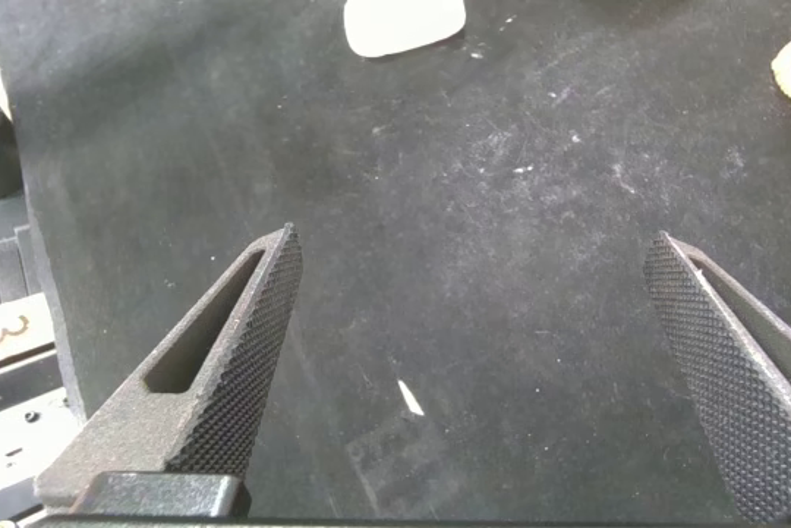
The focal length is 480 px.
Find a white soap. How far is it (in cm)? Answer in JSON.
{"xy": [393, 27], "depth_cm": 35.1}
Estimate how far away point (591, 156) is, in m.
0.284
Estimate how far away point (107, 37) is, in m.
0.441
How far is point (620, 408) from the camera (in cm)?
23.2
